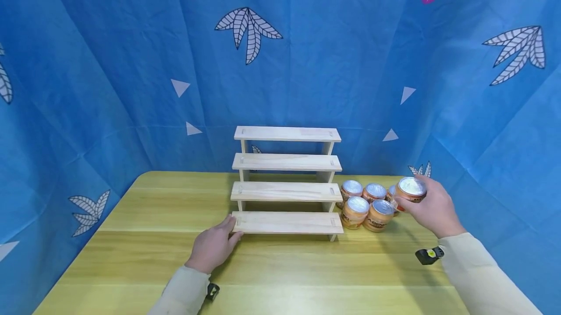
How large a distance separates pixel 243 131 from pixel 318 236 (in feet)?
1.276

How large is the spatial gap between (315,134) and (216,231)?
382mm

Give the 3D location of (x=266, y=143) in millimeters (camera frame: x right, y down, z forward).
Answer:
(-41, -51, 718)

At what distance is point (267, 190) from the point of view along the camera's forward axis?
23.04 inches

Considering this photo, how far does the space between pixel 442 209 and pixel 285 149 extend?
0.449 meters

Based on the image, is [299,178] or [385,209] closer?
[385,209]

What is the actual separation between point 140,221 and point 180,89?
43.8 cm

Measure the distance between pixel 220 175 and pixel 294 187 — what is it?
315 mm

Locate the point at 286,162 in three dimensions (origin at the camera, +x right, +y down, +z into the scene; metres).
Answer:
(0.022, 0.017, 0.594)

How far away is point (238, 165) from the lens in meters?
0.572

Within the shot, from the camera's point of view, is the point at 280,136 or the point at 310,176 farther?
the point at 310,176

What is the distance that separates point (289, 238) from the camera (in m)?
0.580

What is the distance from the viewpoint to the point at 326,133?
2.009 feet

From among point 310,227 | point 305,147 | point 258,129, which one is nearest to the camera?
point 310,227

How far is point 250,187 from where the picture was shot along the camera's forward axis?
588 mm

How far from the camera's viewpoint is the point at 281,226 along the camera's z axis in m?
0.560

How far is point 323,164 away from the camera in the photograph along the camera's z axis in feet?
1.938

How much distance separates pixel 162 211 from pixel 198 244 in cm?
25.6

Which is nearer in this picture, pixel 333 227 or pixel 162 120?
pixel 333 227

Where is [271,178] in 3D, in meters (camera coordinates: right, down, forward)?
(-0.026, 0.086, 0.761)

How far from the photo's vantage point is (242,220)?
1.851ft

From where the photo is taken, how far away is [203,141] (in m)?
0.701

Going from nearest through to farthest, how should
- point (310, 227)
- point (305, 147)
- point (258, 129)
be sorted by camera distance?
point (310, 227) → point (258, 129) → point (305, 147)
